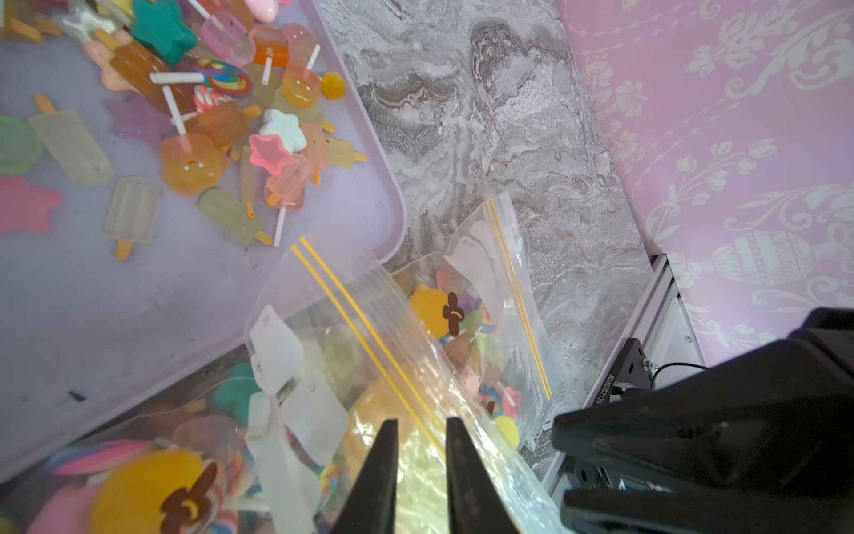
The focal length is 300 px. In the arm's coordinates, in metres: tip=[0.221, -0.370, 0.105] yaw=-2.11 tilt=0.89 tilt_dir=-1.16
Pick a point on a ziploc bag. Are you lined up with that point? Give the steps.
Ziploc bag: pixel (467, 288)
Spot straight below the gripper: (330, 390)
Offset right in the picture ≈ 0.074 m
Offset up in the picture ≈ 0.055 m
Picture right, in the arm's axes = (cos(yaw), sin(yaw)) = (cos(-2.11), sin(-2.11)) = (-0.513, -0.858)
Picture up, in the arm's axes = (-sin(yaw), cos(yaw)) = (0.858, -0.513)
Move = offset right · picture right + offset up · picture up = 0.074 · (-0.513, -0.858) + 0.055 · (0.858, -0.513) = (0.009, -0.092) m
New position = tip + move = (0.221, -0.370) + (0.009, -0.092) = (0.230, -0.462) m
Length of the move = √(0.009² + (-0.092)²) = 0.092 m
Lined up (within 0.02 m)? 0.092 ≥ 0.02, so no
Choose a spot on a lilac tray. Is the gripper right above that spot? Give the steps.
Lilac tray: pixel (108, 327)
Spot straight below the gripper: (330, 390)
Offset right in the picture ≈ -0.093 m
Offset up in the picture ≈ 0.032 m
Picture right, in the arm's axes = (cos(yaw), sin(yaw)) = (cos(-2.11), sin(-2.11)) = (-0.513, -0.858)
Picture up, in the arm's axes = (-sin(yaw), cos(yaw)) = (0.858, -0.513)
Move = offset right · picture right + offset up · picture up = -0.093 · (-0.513, -0.858) + 0.032 · (0.858, -0.513) = (0.075, 0.063) m
New position = tip + move = (0.221, -0.370) + (0.075, 0.063) = (0.296, -0.307) m
Length of the move = √(0.075² + 0.063²) = 0.098 m
Lined up (within 0.02 m)? 0.098 ≥ 0.02, so no
